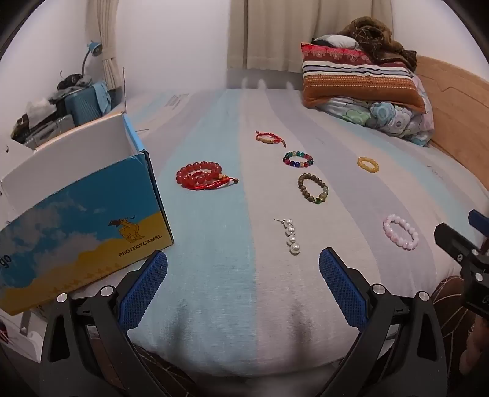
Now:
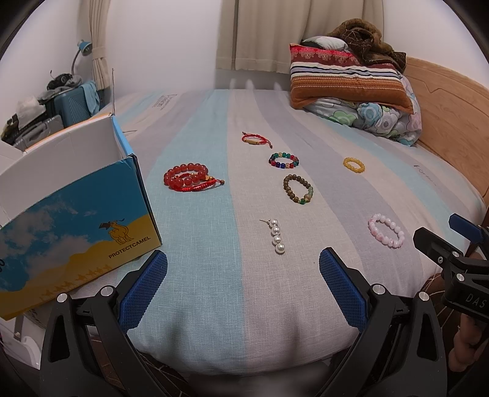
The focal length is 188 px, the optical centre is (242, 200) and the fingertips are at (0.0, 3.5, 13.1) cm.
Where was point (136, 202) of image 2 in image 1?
[147, 200]
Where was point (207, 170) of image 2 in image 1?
[220, 168]
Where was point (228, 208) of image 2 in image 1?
[242, 206]
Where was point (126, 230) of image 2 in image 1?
[137, 228]
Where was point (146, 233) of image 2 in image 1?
[157, 231]
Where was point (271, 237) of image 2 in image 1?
[286, 237]
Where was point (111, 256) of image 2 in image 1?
[120, 254]
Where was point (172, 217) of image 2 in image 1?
[184, 215]
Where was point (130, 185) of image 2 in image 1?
[142, 181]
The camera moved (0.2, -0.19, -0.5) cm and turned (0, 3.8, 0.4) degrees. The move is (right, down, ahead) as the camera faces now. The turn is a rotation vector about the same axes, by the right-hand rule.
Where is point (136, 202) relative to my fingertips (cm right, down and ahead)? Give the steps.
Same point in image 1: (147, 200)
Lens distortion: too large to triangulate
Depth by eye ≈ 15.7 cm
Right of the camera ≈ -10.1 cm
Down from the camera ≈ 0.2 cm
From the fingertips = (right, down, depth) - fingertips = (-10.1, 0.2, 15.7) - (0.0, 3.5, 13.1) = (-10.1, -3.3, 2.6) cm
Is that point where the fingertips would close? no
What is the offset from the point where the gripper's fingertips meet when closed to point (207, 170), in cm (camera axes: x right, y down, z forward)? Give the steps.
Same point in image 1: (220, 168)
Lens distortion: small
Without the rotation = (220, 168) rotated by (0, -3.8, -0.4) degrees = (207, 168)
Disparity in y = 168 - 170 = -2 px, too small to triangulate
Depth by eye ≈ 32.2 cm
Right of the camera ≈ -6.2 cm
Down from the camera ≈ -5.3 cm
From the fingertips = (right, down, depth) - fingertips = (-6.2, -5.3, 32.2) - (0.0, 3.5, 13.1) = (-6.2, -8.8, 19.1) cm
Is that point where the fingertips would close? no
